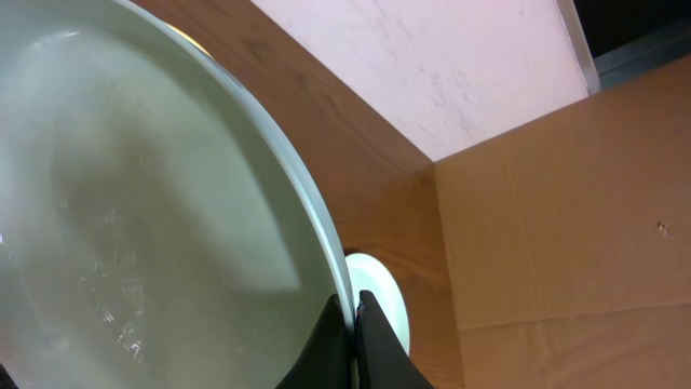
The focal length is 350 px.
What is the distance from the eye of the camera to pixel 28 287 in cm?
19.4

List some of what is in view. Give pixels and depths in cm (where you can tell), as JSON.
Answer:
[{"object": "cardboard box", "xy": [572, 238], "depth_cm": 68.6}, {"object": "mint-green plate", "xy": [140, 216]}]

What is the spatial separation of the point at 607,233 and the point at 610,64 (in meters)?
0.35

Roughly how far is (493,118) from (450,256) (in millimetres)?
353

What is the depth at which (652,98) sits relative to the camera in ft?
2.24

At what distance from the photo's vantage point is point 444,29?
64.5 cm

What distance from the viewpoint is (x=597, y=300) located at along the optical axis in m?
0.62

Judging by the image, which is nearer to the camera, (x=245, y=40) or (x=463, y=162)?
(x=245, y=40)

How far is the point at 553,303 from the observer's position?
66.8 cm

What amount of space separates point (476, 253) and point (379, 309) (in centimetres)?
79.8

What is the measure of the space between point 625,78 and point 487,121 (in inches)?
10.91

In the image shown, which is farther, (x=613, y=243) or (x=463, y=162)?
(x=463, y=162)

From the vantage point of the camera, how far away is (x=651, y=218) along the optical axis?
0.61 metres

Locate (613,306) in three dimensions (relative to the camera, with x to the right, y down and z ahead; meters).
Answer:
(0.473, 0.197, 0.604)

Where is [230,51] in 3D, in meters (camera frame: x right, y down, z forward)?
(-0.161, -0.205, 0.504)

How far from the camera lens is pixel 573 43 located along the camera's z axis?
0.66m

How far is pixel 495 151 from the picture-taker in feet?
2.89
